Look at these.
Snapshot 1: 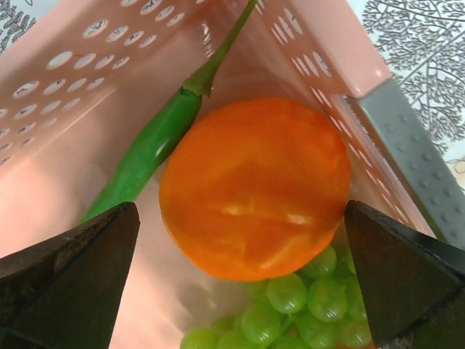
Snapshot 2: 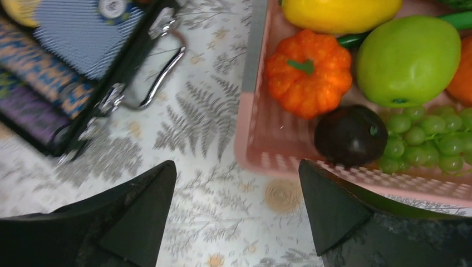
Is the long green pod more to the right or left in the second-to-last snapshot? Left
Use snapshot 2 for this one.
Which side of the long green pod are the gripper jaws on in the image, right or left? Left
